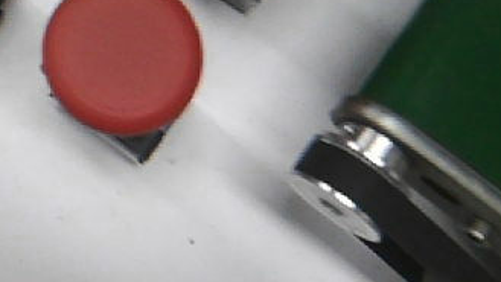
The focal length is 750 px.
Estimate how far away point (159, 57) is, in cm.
17.7
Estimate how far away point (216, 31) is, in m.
0.253
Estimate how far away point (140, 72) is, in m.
0.176
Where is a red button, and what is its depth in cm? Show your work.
Position in the image: (122, 46)
Edge pixels: (69, 110), (179, 0)
Apparent size = sqrt((179 - 69)**2 + (110 - 0)**2) = 156 px
True size ~ 3.7 cm
Distance = focal length * true size / apparent size = 750 * 3.7 / 156 = 17.8 cm
